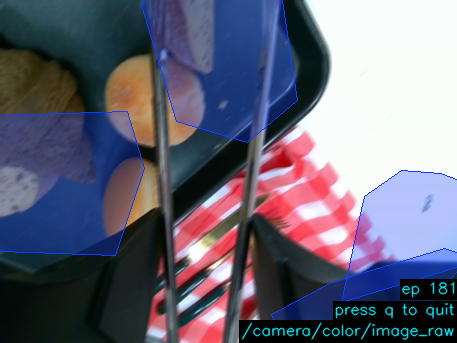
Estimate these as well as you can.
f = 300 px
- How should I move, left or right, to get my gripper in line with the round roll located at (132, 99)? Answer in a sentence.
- For alignment with the round roll located at (132, 99), the direction of travel is left.
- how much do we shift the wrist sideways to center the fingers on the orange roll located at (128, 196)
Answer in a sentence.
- The lateral offset of the orange roll located at (128, 196) from the gripper fingertips is 0.059 metres to the left.
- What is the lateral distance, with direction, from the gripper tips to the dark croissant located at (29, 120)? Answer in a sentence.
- To be in line with the dark croissant located at (29, 120), the fingertips should slide 0.093 metres to the left.
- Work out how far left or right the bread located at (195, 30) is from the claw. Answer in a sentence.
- Compared with the fingertips, the bread located at (195, 30) sits off to the side by 0.007 metres to the left.
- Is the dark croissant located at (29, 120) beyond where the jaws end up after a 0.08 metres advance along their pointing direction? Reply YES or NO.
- NO.
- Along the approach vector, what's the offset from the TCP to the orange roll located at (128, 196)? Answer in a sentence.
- Looking down the gripper's axis, the fingertips are behind the orange roll located at (128, 196) by 0.048 metres.
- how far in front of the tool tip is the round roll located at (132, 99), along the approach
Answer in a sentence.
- Along where the gripper points, the separation between its tips and the round roll located at (132, 99) is 0.078 metres.
